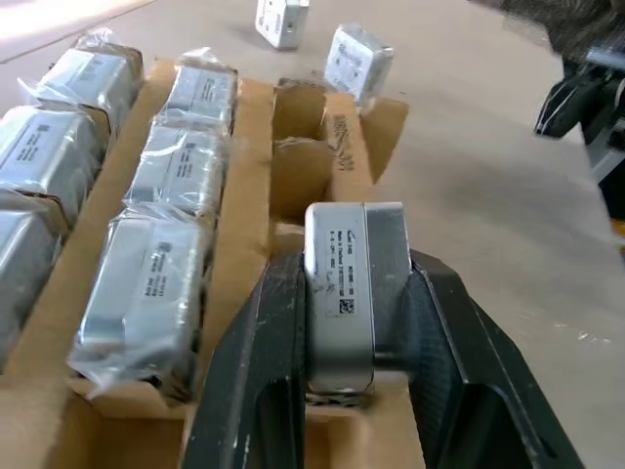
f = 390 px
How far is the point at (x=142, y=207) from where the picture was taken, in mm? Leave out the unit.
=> 109
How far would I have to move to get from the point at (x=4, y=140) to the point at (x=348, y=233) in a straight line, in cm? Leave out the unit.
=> 11.1
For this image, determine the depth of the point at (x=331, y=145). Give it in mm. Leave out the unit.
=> 181
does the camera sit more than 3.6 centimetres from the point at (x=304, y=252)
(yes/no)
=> Yes
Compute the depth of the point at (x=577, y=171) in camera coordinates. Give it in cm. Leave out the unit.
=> 29.1
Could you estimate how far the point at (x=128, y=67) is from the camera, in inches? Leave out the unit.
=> 6.3
